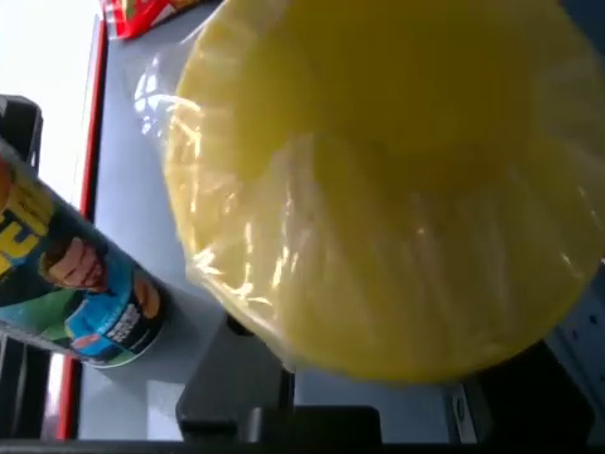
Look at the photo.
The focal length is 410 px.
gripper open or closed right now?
It's open, with the black fingers spread apart.
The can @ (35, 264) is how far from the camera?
178 mm
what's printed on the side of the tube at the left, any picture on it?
It has a man's bearded face printed on it, along with colourful graphics and lettering.
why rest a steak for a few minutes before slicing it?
so it keeps more of its juices
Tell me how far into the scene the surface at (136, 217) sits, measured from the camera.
334 mm
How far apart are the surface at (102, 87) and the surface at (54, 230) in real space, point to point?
303 mm
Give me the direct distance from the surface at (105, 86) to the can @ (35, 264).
313 mm
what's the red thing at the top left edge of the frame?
a shiny red packet
